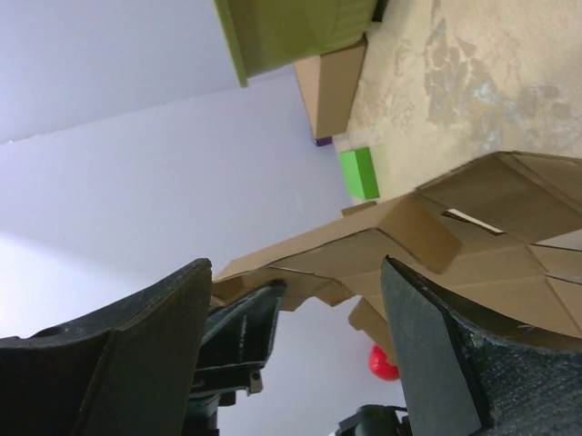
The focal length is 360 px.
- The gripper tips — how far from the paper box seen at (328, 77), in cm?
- ~41 cm
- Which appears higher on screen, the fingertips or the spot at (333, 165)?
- the spot at (333, 165)
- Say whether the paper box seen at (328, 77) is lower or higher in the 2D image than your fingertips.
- higher
